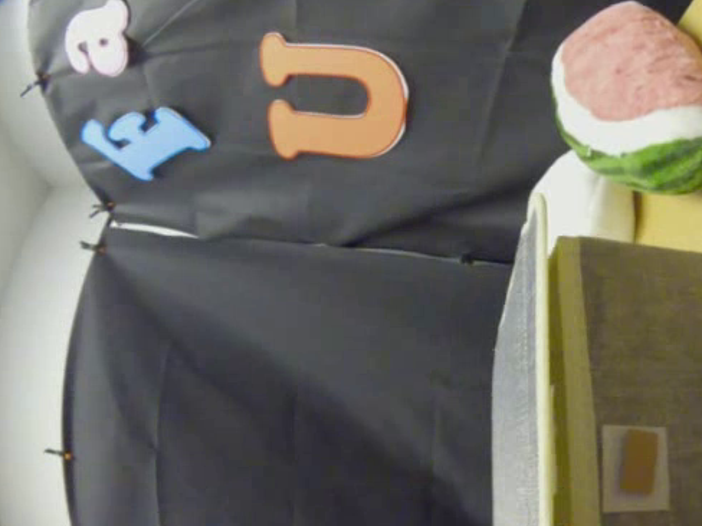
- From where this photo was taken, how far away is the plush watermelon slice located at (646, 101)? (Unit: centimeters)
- Depth: 28.0 cm.
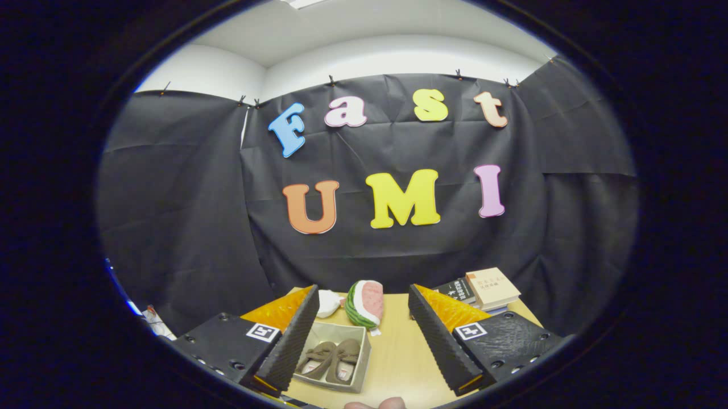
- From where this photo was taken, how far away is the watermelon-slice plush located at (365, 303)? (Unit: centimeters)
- Depth: 58.4 cm.
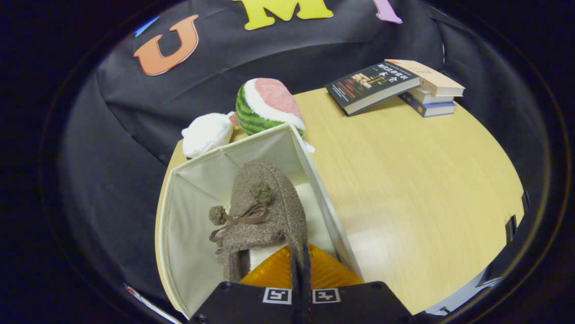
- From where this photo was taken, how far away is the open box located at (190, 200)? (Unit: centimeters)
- Depth: 21.4 cm.
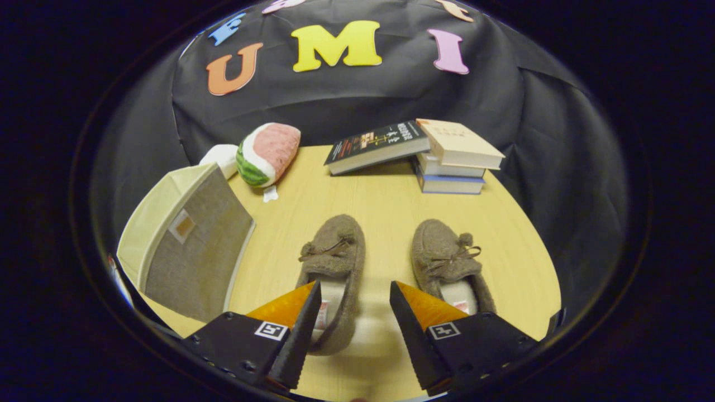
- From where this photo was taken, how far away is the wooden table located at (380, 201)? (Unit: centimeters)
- Depth: 38.0 cm.
